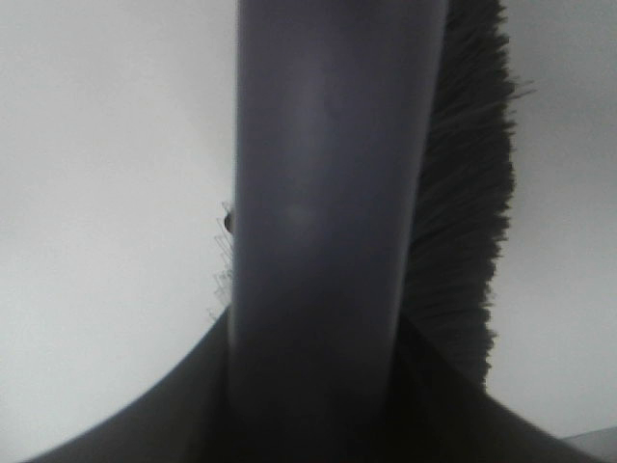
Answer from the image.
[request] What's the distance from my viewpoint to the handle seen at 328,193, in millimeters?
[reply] Its depth is about 81 mm.
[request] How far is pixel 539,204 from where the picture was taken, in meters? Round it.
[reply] Approximately 0.13 m.
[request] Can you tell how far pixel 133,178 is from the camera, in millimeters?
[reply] 171 mm, roughly.
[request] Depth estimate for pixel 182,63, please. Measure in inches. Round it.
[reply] 6 in or so.
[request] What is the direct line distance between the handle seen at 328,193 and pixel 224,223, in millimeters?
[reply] About 94 mm.
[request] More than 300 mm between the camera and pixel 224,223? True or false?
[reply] False.
